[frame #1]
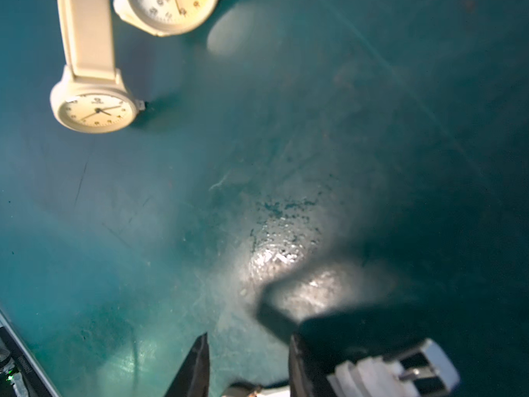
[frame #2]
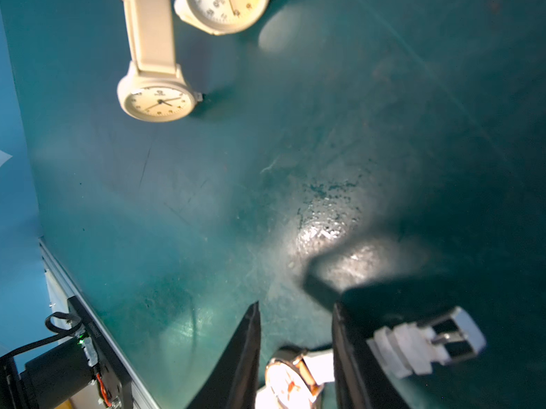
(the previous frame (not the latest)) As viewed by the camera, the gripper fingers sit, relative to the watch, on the right.
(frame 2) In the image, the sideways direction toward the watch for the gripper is left.
